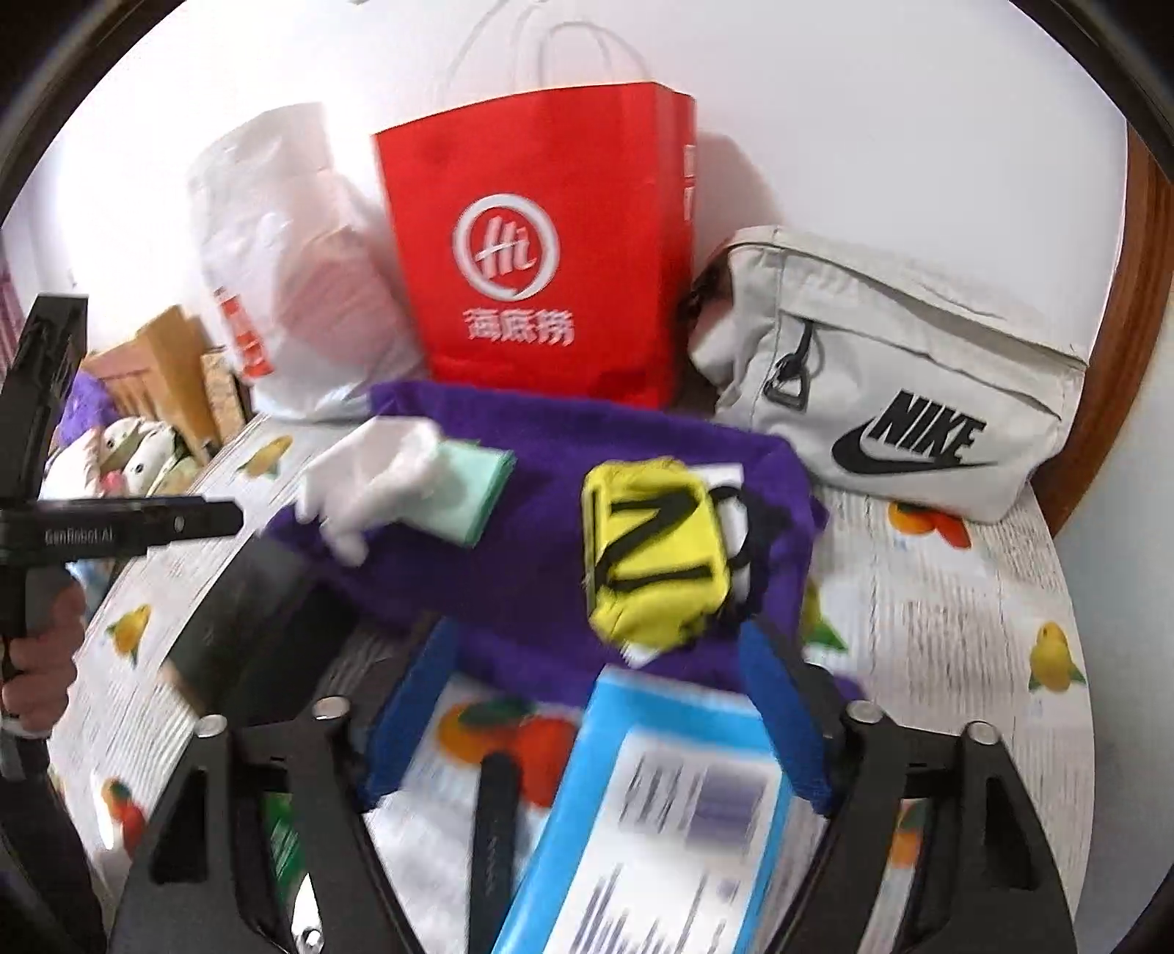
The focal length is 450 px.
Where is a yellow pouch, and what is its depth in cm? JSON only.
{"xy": [658, 571], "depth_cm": 22.1}
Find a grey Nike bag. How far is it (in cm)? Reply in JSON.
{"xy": [915, 385], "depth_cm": 24.3}
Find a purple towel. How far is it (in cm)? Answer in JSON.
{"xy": [515, 591], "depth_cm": 26.8}
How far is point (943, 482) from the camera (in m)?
0.27
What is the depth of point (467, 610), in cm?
25.9
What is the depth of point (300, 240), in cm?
27.2
